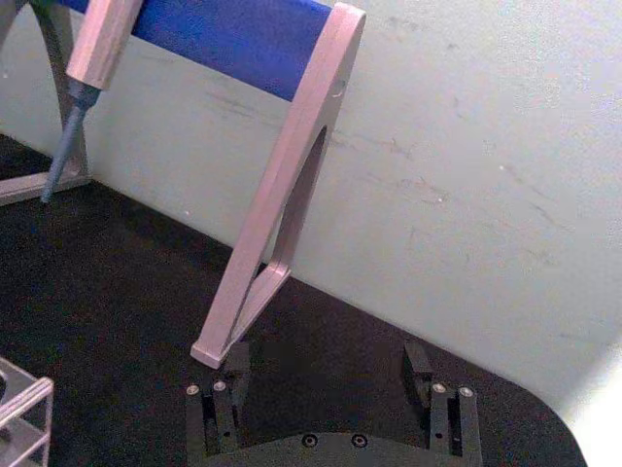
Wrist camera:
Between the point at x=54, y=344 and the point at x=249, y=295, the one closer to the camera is the point at x=54, y=344.
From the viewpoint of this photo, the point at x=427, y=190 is 38.5cm away.
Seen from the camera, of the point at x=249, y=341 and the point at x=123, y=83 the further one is the point at x=123, y=83.
